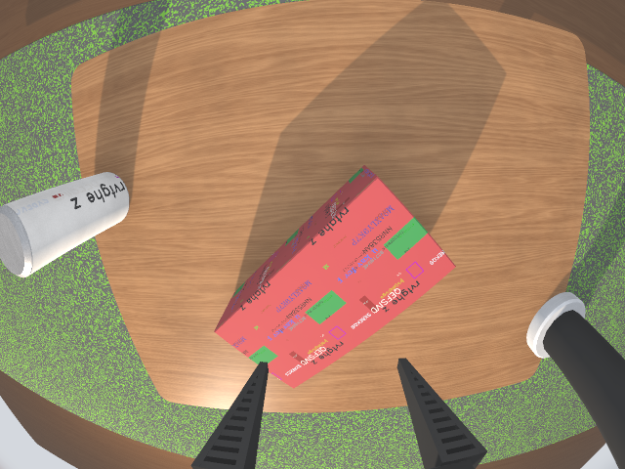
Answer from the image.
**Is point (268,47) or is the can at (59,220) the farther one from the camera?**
point (268,47)

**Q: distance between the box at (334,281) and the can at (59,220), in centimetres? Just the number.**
20.4

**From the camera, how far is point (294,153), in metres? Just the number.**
0.236

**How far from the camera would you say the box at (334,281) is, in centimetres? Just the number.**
20.1

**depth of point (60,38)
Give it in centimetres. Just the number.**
19.5

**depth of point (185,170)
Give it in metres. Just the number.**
0.244

